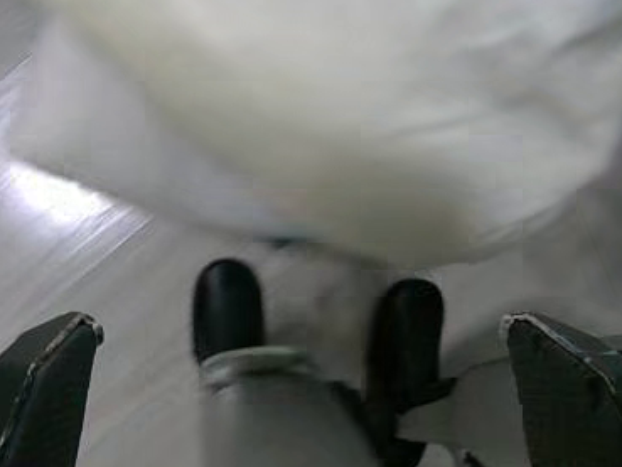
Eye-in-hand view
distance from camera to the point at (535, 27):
23 cm
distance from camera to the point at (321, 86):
25 cm
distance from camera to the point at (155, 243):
64 cm
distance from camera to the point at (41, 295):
61 cm
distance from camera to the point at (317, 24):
23 cm
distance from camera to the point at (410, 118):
25 cm
